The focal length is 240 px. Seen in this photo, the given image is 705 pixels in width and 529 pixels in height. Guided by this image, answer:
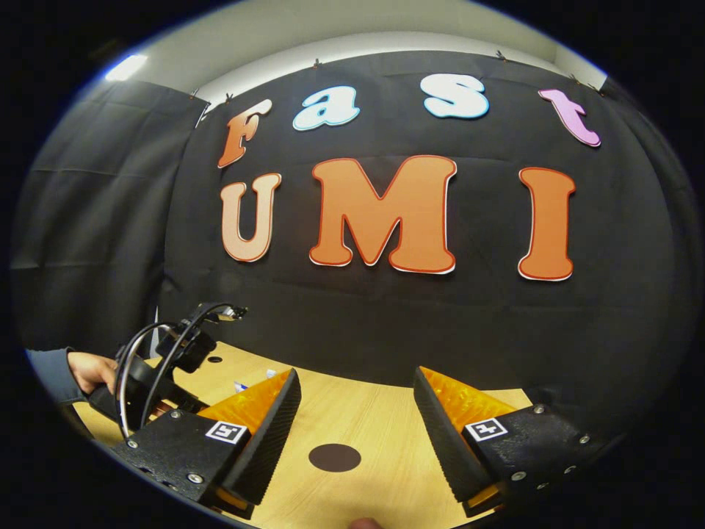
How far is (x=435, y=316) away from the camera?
50.0 cm

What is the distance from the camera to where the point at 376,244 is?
0.530 m

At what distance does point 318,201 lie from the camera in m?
0.580

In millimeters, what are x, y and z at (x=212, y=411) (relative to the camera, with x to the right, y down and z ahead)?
(-71, 84, 79)

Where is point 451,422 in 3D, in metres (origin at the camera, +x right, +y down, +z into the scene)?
(0.045, 0.081, 0.076)

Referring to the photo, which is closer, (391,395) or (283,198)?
(391,395)

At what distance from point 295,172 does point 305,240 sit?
229 millimetres

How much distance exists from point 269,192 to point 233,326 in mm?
559

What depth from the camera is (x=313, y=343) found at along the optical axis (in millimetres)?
640

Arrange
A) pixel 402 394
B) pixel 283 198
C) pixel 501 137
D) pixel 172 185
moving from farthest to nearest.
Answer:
pixel 172 185
pixel 283 198
pixel 402 394
pixel 501 137

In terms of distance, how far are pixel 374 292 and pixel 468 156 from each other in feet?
1.411

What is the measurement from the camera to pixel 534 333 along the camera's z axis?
1.331 feet

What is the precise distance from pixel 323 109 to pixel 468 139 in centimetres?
44.7

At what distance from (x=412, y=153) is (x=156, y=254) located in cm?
107.7

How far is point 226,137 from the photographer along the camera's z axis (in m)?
0.739

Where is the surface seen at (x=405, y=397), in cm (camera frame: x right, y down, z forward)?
(13.9, 39.1, 50.8)

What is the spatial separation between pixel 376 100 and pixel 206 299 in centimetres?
99.4

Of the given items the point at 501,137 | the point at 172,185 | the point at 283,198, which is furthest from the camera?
the point at 172,185

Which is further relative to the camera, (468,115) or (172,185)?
(172,185)

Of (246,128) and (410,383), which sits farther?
(246,128)

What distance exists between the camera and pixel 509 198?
1.329 ft

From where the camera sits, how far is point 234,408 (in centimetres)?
8.8

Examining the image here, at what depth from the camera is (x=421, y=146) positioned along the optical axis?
0.472 meters
